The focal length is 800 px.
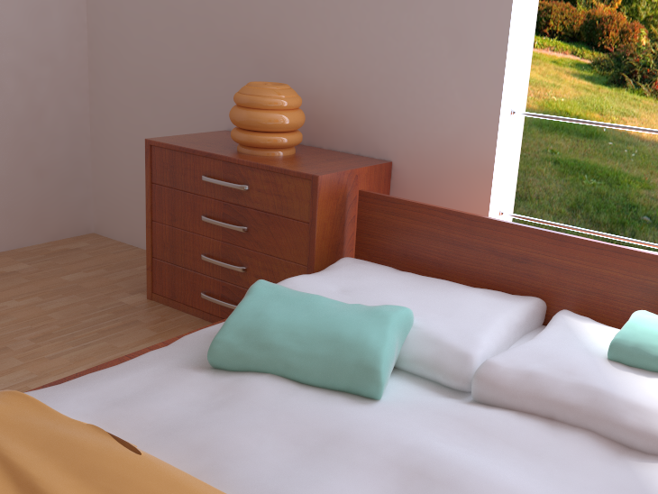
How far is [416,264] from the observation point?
2.50m

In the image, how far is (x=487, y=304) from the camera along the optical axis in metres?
2.12

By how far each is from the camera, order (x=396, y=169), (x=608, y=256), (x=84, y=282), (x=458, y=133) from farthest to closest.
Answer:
(x=84, y=282), (x=396, y=169), (x=458, y=133), (x=608, y=256)

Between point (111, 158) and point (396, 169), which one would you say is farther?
point (111, 158)

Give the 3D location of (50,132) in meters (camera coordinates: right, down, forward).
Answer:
(-1.25, -0.52, 3.65)

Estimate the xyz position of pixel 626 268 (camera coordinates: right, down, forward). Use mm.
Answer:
(789, 56, 2089)

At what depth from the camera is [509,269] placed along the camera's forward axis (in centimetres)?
230

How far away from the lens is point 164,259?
3016 millimetres

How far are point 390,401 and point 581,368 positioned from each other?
42cm

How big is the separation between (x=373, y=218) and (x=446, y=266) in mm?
297

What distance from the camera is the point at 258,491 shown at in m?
1.37

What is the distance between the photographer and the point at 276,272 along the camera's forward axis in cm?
267

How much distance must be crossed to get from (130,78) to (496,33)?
1.78 meters

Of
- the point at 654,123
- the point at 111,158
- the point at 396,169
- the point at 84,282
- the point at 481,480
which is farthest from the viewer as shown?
the point at 654,123

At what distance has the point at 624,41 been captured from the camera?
13.6ft

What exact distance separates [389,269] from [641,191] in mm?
2439

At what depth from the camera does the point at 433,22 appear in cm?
259

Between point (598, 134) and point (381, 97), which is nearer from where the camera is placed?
point (381, 97)

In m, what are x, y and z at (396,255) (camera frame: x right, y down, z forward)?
(0.22, 0.03, 2.55)

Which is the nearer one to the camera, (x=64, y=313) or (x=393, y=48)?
(x=393, y=48)

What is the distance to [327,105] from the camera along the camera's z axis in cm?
292

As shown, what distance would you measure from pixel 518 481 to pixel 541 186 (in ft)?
10.8

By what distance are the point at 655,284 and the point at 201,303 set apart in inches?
62.6
